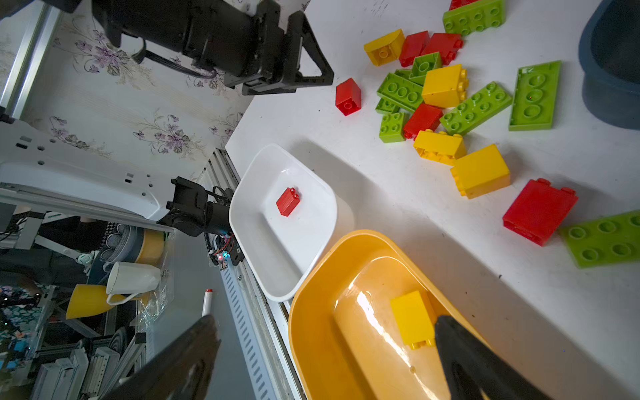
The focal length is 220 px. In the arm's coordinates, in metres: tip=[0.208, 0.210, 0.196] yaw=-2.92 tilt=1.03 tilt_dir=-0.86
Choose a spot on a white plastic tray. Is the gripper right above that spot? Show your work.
White plastic tray: at (283, 243)
Where the gripper would land: (425, 310)
Gap right in the picture ~ -0.235 m
Gap up in the picture ~ 0.094 m
Picture right, in the arm's axes = (cos(yaw), sin(yaw)) = (cos(-2.92), sin(-2.92)) = (-0.976, -0.220)
Picture up, in the arm's axes = (-sin(yaw), cos(yaw)) = (0.220, -0.976)
Move = gap right * picture right + gap up * picture up = -0.235 * (-0.976, -0.220) + 0.094 * (0.220, -0.976) = (0.250, -0.040) m
New position = tip + move = (0.208, 0.210) + (0.250, -0.040) = (0.458, 0.170) m
Length of the move = sqrt(0.250**2 + (-0.040)**2) = 0.253 m
Lined up (within 0.02 m)? 0.253 >= 0.02, so no
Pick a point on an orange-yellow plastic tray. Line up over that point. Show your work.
Orange-yellow plastic tray: at (354, 360)
Where the gripper would land: (425, 310)
Gap right in the picture ~ -0.098 m
Gap up in the picture ~ -0.055 m
Picture right, in the arm's axes = (cos(yaw), sin(yaw)) = (cos(-2.92), sin(-2.92)) = (-0.976, -0.220)
Picture up, in the arm's axes = (-sin(yaw), cos(yaw)) = (0.220, -0.976)
Move = gap right * picture right + gap up * picture up = -0.098 * (-0.976, -0.220) + (-0.055) * (0.220, -0.976) = (0.084, 0.075) m
New position = tip + move = (0.208, 0.210) + (0.084, 0.075) = (0.292, 0.285) m
Length of the move = sqrt(0.084**2 + 0.075**2) = 0.113 m
Lined up already (within 0.02 m)? 0.113 >= 0.02, so no
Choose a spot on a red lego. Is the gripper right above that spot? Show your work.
Red lego: at (543, 204)
Where the gripper would land: (425, 310)
Gap right in the picture ~ 0.104 m
Gap up in the picture ~ 0.073 m
Picture right, in the arm's axes = (cos(yaw), sin(yaw)) = (cos(-2.92), sin(-2.92)) = (-0.976, -0.220)
Picture up, in the arm's axes = (-sin(yaw), cos(yaw)) = (0.220, -0.976)
Move = gap right * picture right + gap up * picture up = 0.104 * (-0.976, -0.220) + 0.073 * (0.220, -0.976) = (-0.085, -0.094) m
New position = tip + move = (0.208, 0.210) + (-0.085, -0.094) = (0.123, 0.116) m
Length of the move = sqrt((-0.085)**2 + (-0.094)**2) = 0.127 m
Lined up (within 0.02 m)? 0.127 >= 0.02, so no
